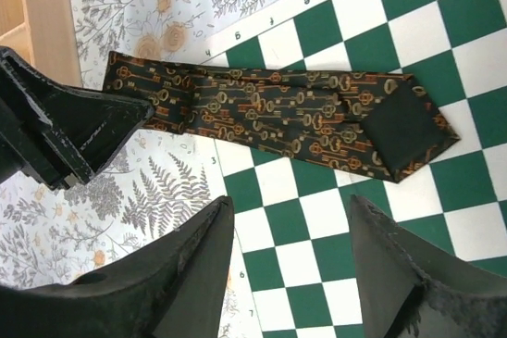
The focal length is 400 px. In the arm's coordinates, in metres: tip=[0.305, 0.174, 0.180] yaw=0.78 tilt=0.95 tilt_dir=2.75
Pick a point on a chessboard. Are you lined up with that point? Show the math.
Chessboard: at (472, 8)
Going straight down, the gripper lands at: (401, 175)
Offset right in the image ≈ 0.047 m
Offset up in the image ≈ 0.116 m
Image right, in the arm's axes = (cos(yaw), sin(yaw)) = (cos(0.78), sin(0.78)) = (0.711, 0.703)
Image up, in the arm's axes = (-sin(yaw), cos(yaw)) = (-0.703, 0.711)
Move = offset right × image right + offset up × image up = 0.047 × (0.711, 0.703) + 0.116 × (-0.703, 0.711) = (-0.048, 0.116) m
New position = tip + move = (0.305, 0.174) + (-0.048, 0.116) = (0.257, 0.290) m
Length of the move = √((-0.048)² + 0.116²) = 0.126 m
Lined up (within 0.02 m)? 0.126 ≥ 0.02, so no
